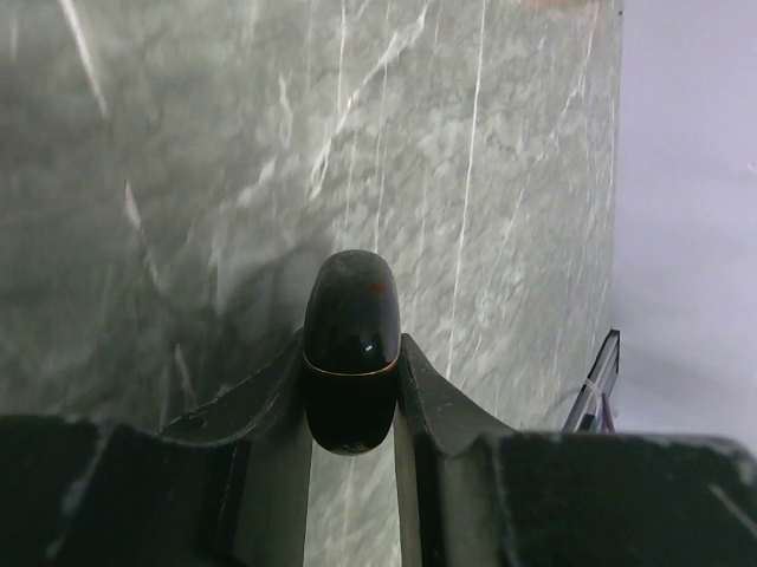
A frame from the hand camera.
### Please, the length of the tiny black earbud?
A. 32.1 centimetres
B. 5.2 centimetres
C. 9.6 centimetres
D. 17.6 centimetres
B.

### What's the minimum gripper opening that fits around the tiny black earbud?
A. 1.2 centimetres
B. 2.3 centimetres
B.

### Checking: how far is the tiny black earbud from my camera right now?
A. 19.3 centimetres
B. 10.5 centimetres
B.

